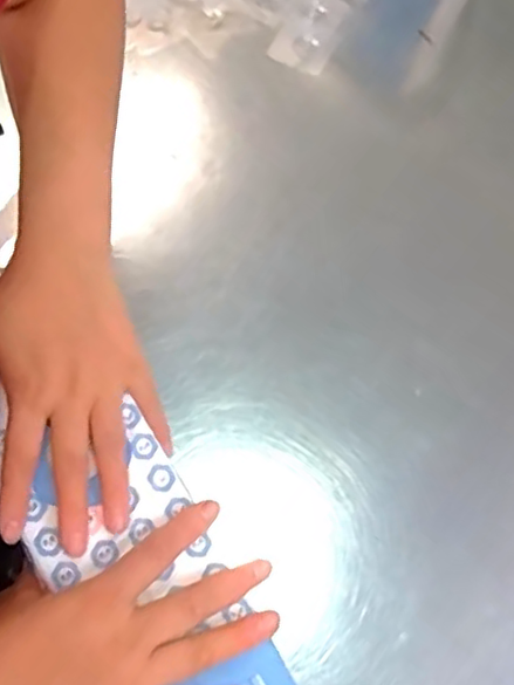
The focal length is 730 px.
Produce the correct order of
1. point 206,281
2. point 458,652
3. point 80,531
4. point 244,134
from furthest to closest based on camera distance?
point 244,134 → point 206,281 → point 458,652 → point 80,531

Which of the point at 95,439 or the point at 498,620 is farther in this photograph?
the point at 498,620

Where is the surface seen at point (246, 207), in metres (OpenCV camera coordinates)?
(-0.014, -0.120, 0.660)

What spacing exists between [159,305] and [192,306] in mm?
29

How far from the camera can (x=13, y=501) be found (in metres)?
0.364

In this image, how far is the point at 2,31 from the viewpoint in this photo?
1.327 ft

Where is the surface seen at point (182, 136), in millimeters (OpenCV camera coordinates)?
(-73, -187, 662)

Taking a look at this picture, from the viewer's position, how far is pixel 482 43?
0.897 m

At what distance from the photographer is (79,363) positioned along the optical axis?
1.237 feet

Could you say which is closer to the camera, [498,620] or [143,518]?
[143,518]

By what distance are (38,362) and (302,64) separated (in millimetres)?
456

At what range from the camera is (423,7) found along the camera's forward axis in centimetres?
73.6

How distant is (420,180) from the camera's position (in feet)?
2.357

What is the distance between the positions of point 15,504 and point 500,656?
35.8 cm

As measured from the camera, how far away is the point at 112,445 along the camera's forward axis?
0.380 m

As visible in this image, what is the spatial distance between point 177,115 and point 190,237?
0.406 ft

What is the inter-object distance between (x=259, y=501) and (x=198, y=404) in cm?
8.9

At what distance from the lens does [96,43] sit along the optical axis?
1.289ft

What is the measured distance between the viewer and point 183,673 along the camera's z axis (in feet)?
1.123

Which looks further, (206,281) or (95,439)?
(206,281)

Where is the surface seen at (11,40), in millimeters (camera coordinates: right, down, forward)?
(-141, -169, 400)

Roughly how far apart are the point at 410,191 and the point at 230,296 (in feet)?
0.708

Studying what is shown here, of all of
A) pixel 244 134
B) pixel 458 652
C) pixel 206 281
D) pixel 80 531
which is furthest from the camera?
pixel 244 134
